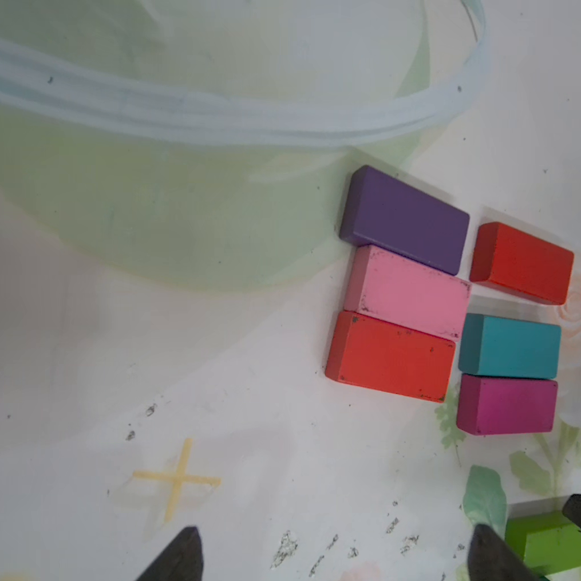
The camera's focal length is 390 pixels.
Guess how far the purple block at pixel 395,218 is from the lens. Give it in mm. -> 174 millimeters.
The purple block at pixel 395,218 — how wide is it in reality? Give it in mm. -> 30 millimeters.
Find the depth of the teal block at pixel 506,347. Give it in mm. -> 205 millimeters.
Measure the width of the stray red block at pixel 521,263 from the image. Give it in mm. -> 31 millimeters.
